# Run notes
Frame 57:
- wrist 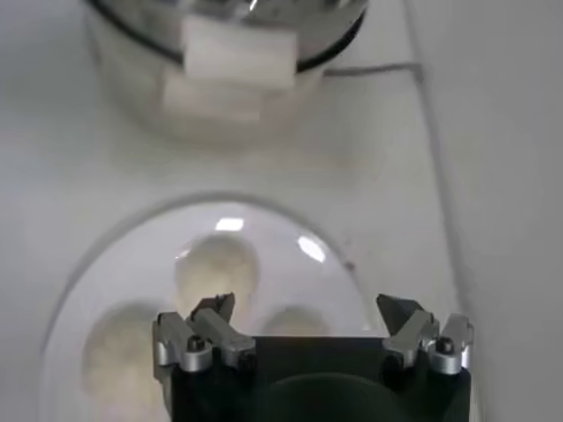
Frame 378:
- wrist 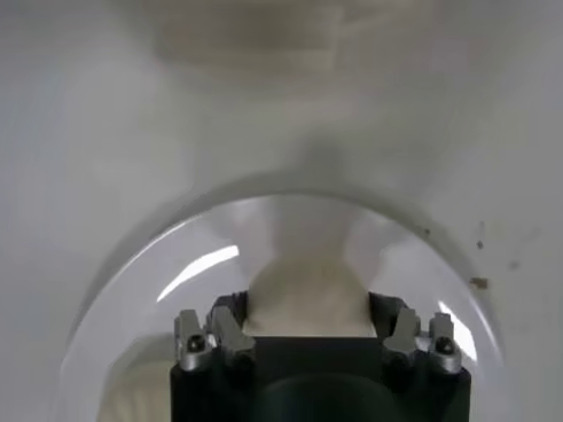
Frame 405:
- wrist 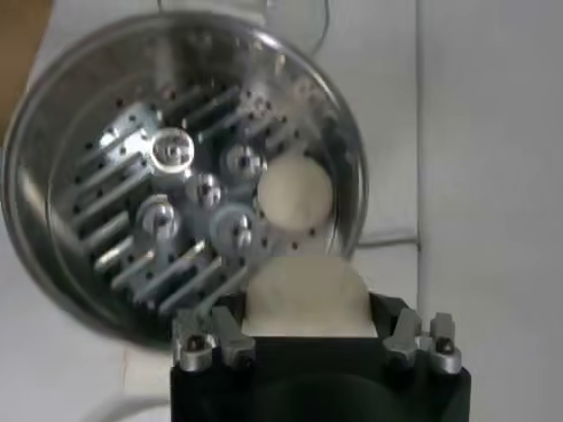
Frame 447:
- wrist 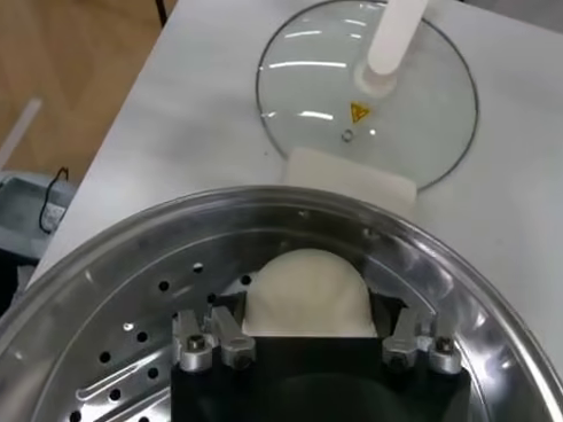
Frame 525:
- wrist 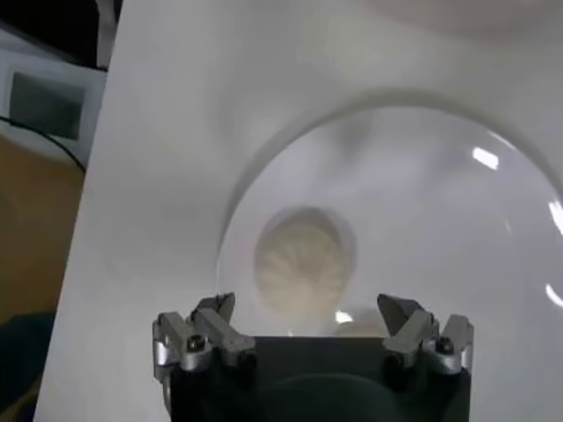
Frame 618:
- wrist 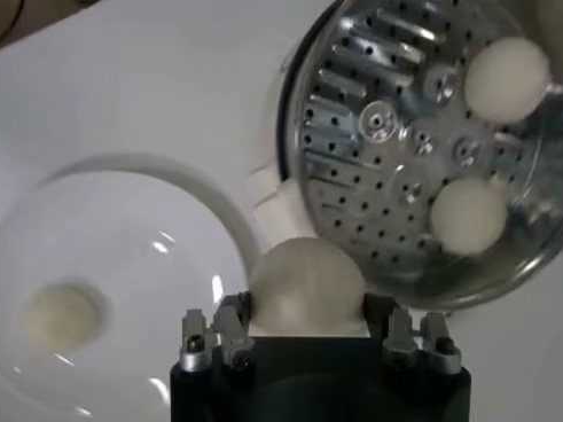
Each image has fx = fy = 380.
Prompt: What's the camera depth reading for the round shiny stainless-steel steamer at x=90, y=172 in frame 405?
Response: around 36.7 cm

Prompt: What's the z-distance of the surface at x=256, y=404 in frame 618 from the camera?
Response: around 12.6 cm

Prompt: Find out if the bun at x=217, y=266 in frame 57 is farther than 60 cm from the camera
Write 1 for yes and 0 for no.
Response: 0

